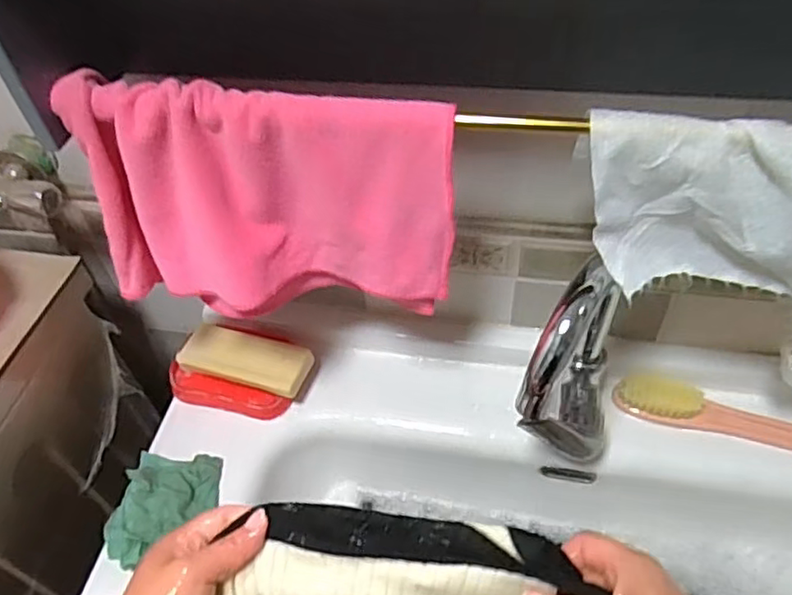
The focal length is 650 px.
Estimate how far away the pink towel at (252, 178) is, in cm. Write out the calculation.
Endpoints: (49, 103), (453, 142)
Actual size ≈ 29.0 cm
Size in the image = √((453 - 49)² + (142 - 103)²) = 406 px
Depth = focal length × actual size / size in the image = 650 × 29.0 / 406 = 46.4 cm
